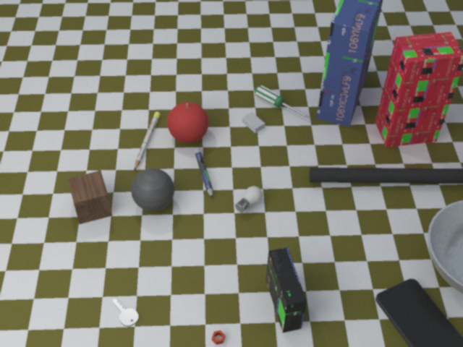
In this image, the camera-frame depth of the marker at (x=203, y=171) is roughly 106cm.
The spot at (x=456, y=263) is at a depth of 96cm.
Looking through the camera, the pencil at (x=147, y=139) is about 111cm away.
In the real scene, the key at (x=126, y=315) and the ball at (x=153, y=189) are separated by 19cm, point to point.
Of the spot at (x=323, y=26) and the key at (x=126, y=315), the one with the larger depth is the spot at (x=323, y=26).
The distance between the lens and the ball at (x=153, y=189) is 98cm.
